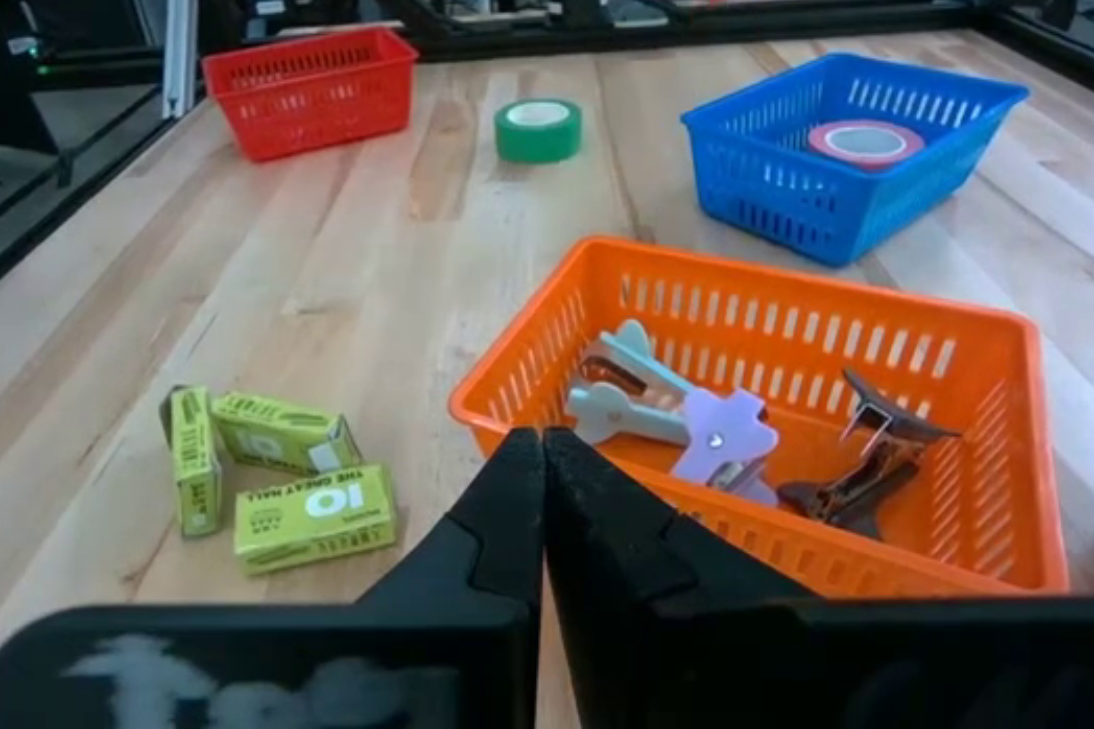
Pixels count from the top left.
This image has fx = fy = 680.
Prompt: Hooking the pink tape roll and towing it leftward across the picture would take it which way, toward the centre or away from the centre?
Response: Toward the centre

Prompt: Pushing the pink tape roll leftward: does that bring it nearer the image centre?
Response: Yes

